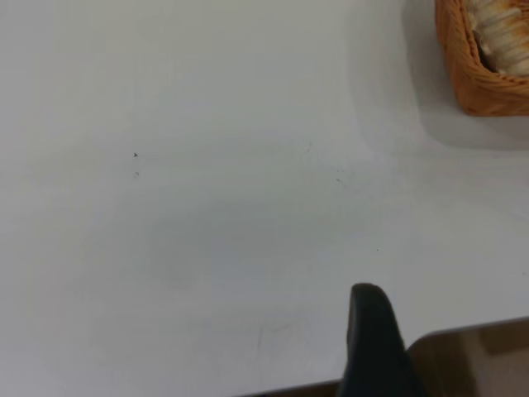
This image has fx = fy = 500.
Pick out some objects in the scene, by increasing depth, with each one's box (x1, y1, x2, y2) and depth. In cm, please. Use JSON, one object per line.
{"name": "brown wicker basket", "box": [436, 0, 529, 116], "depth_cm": 45.0}
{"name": "beige ribbed item", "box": [466, 0, 529, 77], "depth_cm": 47.1}

